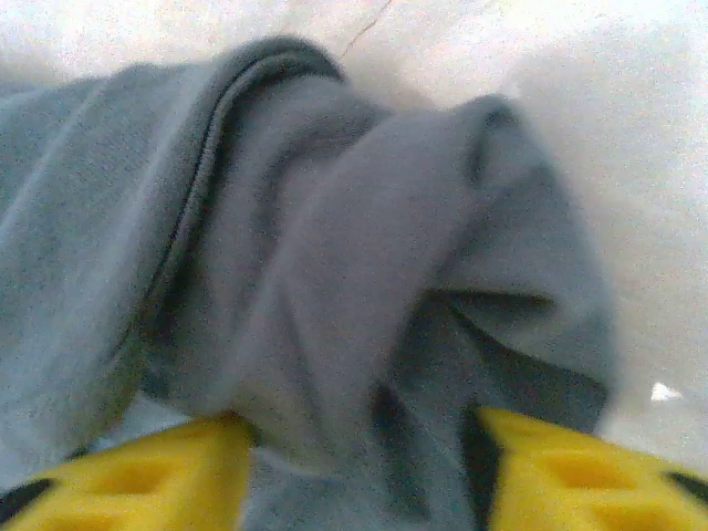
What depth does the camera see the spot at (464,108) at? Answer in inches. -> Around 3.3in.
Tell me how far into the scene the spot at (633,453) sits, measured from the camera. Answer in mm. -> Around 70mm.
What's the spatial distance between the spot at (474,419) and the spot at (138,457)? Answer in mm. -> Around 61mm.
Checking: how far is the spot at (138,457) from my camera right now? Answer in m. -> Around 0.071m.
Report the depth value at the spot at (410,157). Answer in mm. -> Around 78mm.
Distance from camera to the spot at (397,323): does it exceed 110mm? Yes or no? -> No.
